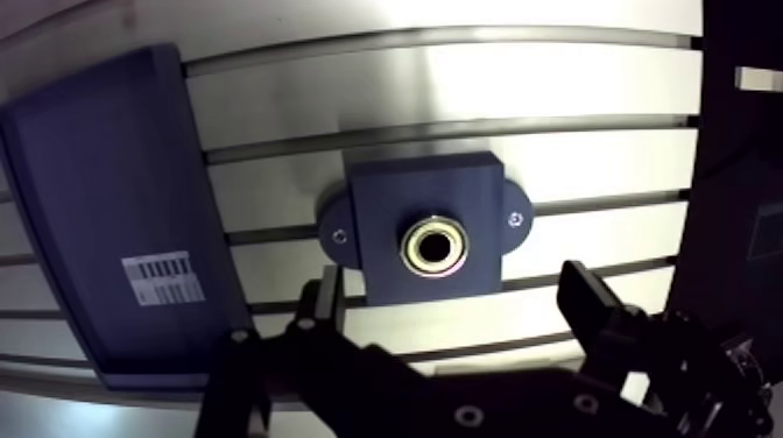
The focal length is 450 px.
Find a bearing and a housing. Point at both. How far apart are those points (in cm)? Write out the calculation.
Bearing: pixel (434, 249), depth ~ 22.5 cm
Housing: pixel (385, 221), depth ~ 22.0 cm
Difference across the image ~ 2.9 cm
Depth difference = 22.5 - 22.0 = 0.5 cm
Distance = sqrt(difference across the image**2 + depth difference**2) = sqrt(2.9**2 + 0.5**2) = 2.9 cm
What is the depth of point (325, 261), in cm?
25.8
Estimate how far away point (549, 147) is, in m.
0.23
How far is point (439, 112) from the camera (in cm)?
22.2
